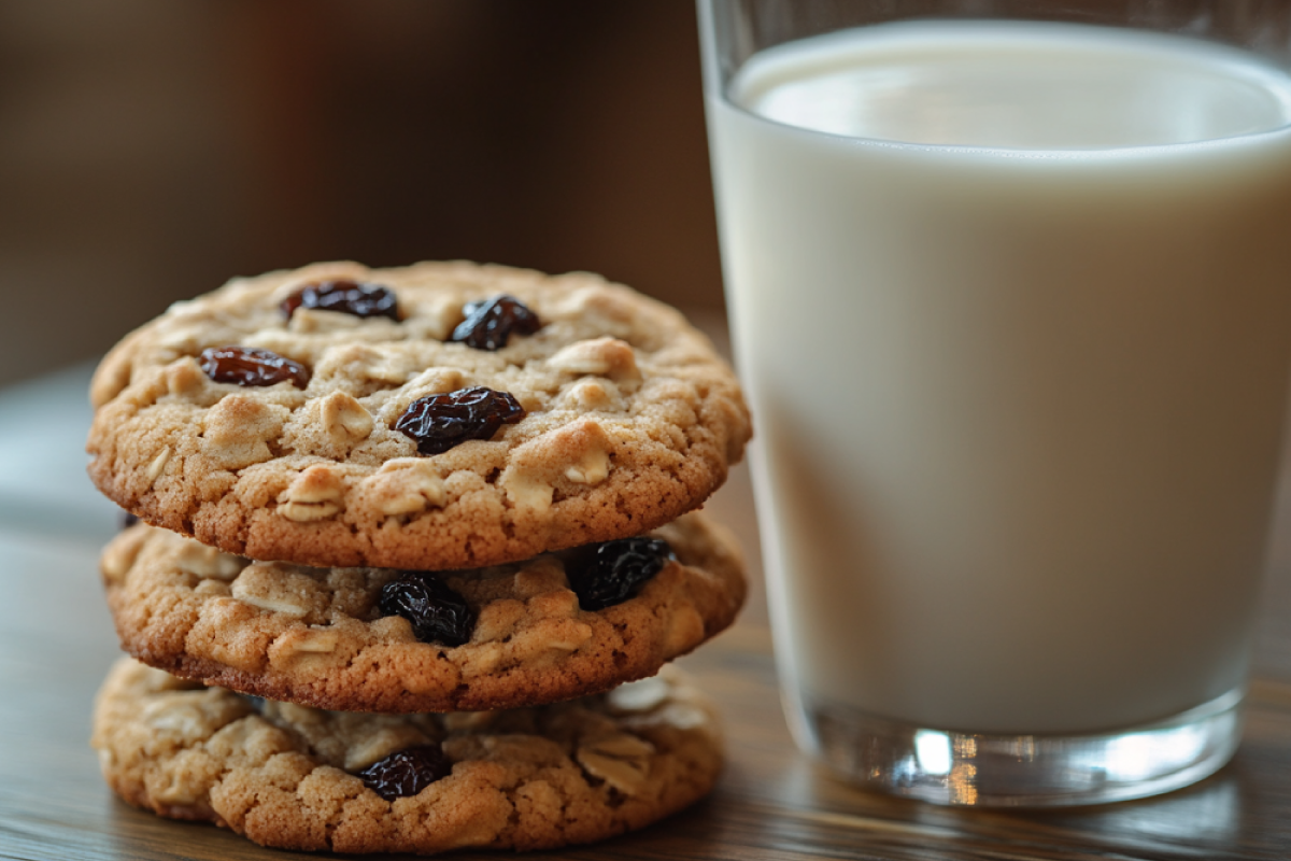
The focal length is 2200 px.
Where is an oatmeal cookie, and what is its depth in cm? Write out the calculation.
Pixel: (413, 418)
Opposite edges: (93, 427), (743, 412)
Size in the image = √((743 - 93)² + (427 - 412)²) = 650 px
Physical size ≈ 7.5 cm
Depth = focal length × physical size / size in the image = 2200 × 7.5 / 650 = 25.4 cm
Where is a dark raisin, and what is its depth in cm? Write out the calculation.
Pixel: (457, 418)
Opposite edges: (396, 431), (519, 405)
Size in the image = √((519 - 396)² + (431 - 405)²) = 126 px
Physical size ≈ 1.4 cm
Depth = focal length × physical size / size in the image = 2200 × 1.4 / 126 = 24.4 cm
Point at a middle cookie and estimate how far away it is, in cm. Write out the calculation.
Pixel: (415, 648)
Opposite edges: (116, 627), (736, 612)
Size in the image = √((736 - 116)² + (627 - 612)²) = 620 px
Physical size ≈ 7.0 cm
Depth = focal length × physical size / size in the image = 2200 × 7.0 / 620 = 24.8 cm
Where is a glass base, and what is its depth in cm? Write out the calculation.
Pixel: (1024, 756)
Opposite edges: (811, 751), (1229, 756)
Size in the image = √((1229 - 811)² + (756 - 751)²) = 418 px
Physical size ≈ 5.4 cm
Depth = focal length × physical size / size in the image = 2200 × 5.4 / 418 = 28.4 cm
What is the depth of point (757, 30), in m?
0.285
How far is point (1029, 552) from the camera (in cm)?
27.1
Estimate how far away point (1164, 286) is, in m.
0.260
